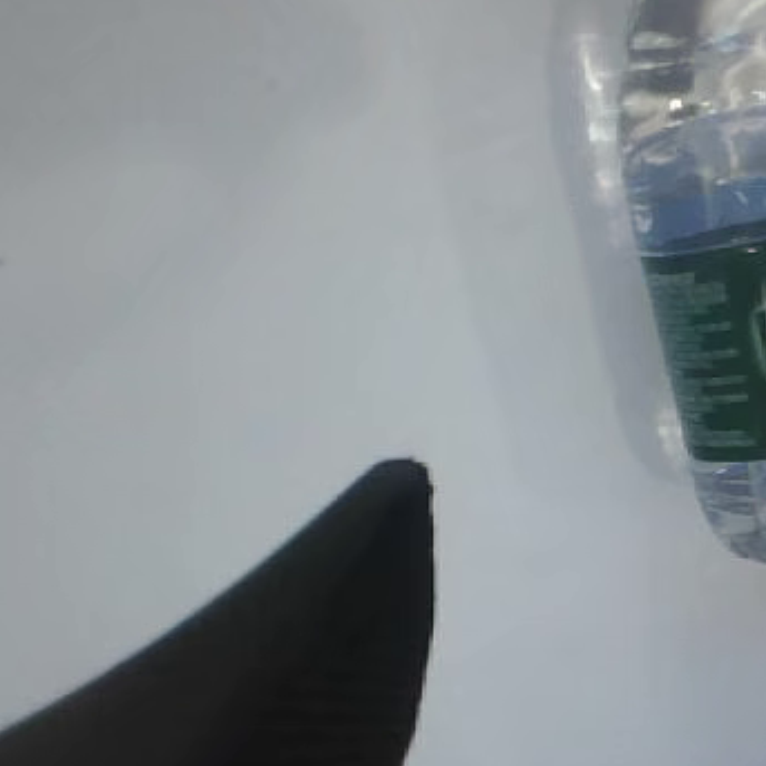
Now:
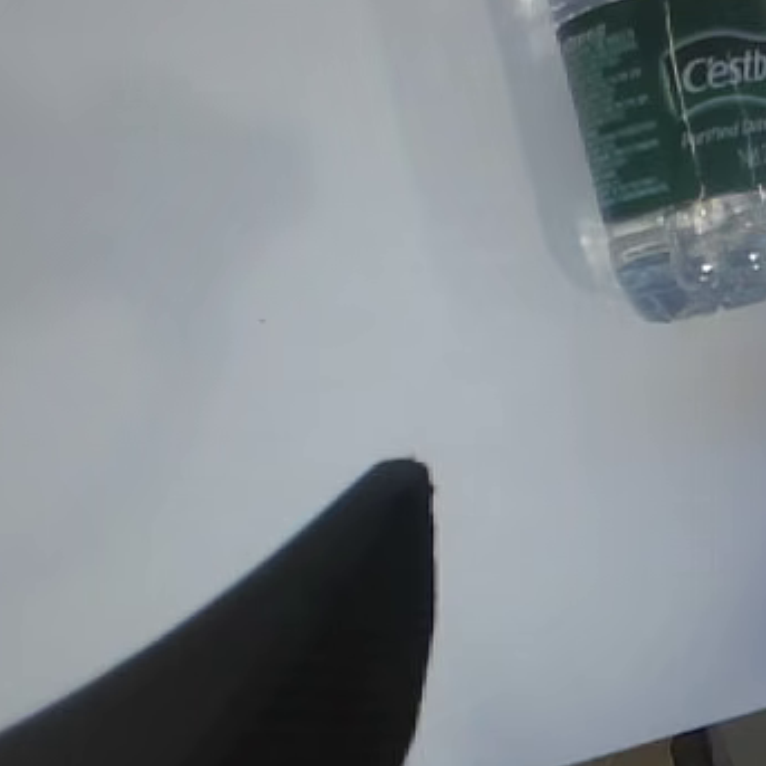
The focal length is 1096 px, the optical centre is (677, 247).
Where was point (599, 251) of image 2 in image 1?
[677, 443]
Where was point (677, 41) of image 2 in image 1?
out of view
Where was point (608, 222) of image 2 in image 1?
[691, 452]
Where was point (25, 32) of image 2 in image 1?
[100, 228]
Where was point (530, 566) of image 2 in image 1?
[609, 742]
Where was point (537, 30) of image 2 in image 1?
[616, 219]
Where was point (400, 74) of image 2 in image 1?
[478, 265]
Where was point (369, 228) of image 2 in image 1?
[448, 419]
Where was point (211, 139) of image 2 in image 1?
[289, 333]
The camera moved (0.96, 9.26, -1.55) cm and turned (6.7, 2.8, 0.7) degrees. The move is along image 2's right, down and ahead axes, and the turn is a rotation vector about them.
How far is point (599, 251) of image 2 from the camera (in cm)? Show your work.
Match in image 1: (677, 443)
Lens distortion: small
Corrected for the turn = (677, 443) rotated by (-6.7, -2.8, -0.7) degrees = (626, 579)
Shift in y = 579 - 251 = 328 px
Pixels from centre = 579 - 247 = 332 px
Depth = (focal length * move down - pixels from centre * move ahead) / shift = (1096 * 9.26 - 332 * (-1.55)) / 328 = (10148.96 - (-514.6)) / 328 = 10663.56 / 328 = 32.5 cm
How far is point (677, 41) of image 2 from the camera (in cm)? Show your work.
Match in image 1: out of view, so can't triangulate
Depth by eye: about 27.0 cm
